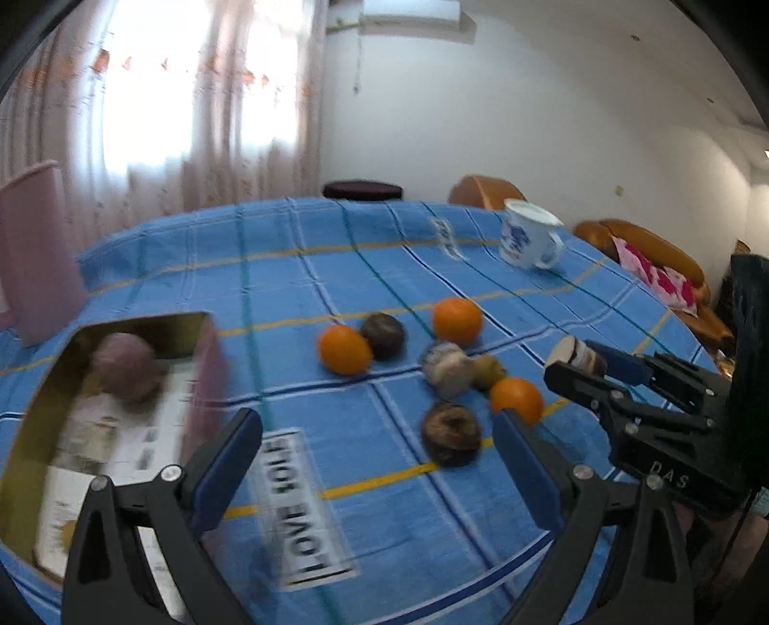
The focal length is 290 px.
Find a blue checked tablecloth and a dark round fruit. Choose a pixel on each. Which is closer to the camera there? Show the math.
Blue checked tablecloth: pixel (385, 268), depth ≈ 36.7 cm
Dark round fruit: pixel (382, 330), depth ≈ 22.8 cm
Depths: 22.8 < 36.7
Closer: dark round fruit
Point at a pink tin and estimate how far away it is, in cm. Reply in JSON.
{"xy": [202, 365], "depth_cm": 14.6}
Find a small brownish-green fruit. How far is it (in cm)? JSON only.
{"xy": [489, 370], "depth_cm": 20.2}
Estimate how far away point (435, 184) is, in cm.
225.7
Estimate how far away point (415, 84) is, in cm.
178.2
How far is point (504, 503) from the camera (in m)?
0.135
